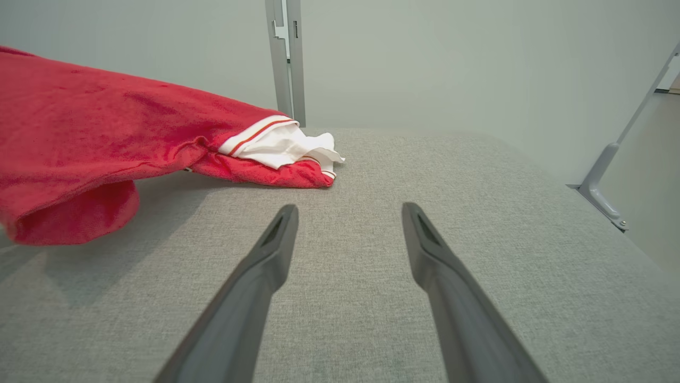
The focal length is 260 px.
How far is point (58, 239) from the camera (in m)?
0.173
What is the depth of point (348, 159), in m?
0.351
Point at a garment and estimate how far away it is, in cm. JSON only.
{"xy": [223, 139], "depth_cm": 27.3}
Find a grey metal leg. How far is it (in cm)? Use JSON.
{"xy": [588, 189], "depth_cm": 85.9}
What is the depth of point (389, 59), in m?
0.660
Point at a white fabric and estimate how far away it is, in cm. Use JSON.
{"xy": [272, 142], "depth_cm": 28.6}
